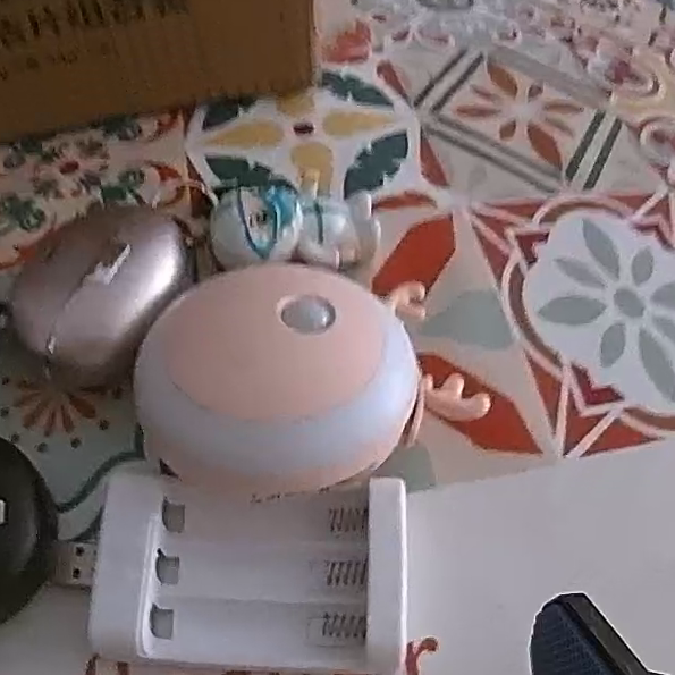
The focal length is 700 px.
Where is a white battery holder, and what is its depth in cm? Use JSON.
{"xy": [200, 576], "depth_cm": 16.9}
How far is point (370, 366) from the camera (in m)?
0.161
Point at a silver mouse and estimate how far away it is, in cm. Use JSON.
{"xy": [99, 280], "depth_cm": 18.6}
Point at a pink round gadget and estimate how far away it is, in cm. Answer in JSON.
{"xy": [281, 377], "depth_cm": 16.0}
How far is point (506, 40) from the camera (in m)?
0.276
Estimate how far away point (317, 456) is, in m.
0.157
